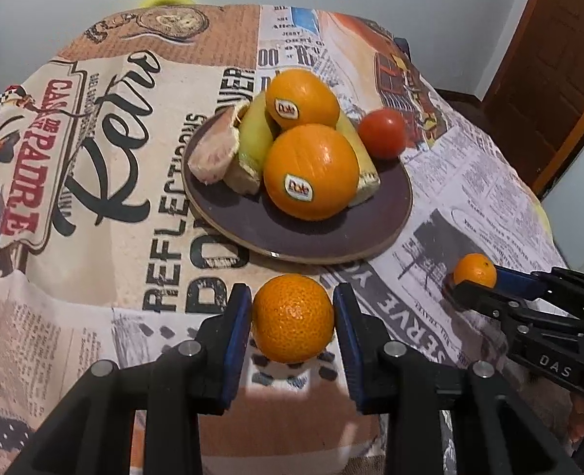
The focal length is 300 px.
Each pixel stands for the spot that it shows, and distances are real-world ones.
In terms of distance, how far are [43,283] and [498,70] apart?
95.37 inches

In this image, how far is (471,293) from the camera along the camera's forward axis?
6.81 inches

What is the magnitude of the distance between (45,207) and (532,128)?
88.35 inches

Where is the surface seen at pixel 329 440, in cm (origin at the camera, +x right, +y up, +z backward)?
(2.0, -11.1, -13.5)

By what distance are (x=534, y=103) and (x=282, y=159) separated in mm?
2091

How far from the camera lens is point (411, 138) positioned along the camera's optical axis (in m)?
0.322

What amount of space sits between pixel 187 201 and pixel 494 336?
0.875 feet

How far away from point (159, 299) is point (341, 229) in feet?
0.455

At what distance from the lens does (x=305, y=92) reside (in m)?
0.203

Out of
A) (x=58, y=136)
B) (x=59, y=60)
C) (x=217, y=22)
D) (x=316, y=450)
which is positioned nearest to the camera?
(x=316, y=450)

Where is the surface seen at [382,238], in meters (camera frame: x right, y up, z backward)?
(0.065, -0.001, -0.209)

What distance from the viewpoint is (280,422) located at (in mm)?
139

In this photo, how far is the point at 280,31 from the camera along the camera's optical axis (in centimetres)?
43.0

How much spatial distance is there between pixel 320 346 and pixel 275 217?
0.127 meters

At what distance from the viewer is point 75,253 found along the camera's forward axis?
0.176m

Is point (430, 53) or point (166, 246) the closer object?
point (166, 246)

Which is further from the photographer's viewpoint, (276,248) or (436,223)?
(436,223)

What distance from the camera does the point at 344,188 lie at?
0.190 meters

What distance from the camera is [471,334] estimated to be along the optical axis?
19.2 centimetres

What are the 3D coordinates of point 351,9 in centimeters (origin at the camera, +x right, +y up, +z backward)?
(28.6, 107.4, -110.4)

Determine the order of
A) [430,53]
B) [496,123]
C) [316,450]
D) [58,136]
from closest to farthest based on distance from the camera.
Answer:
[316,450], [58,136], [430,53], [496,123]

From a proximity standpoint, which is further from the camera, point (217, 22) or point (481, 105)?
point (481, 105)

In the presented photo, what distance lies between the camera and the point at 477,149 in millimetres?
336
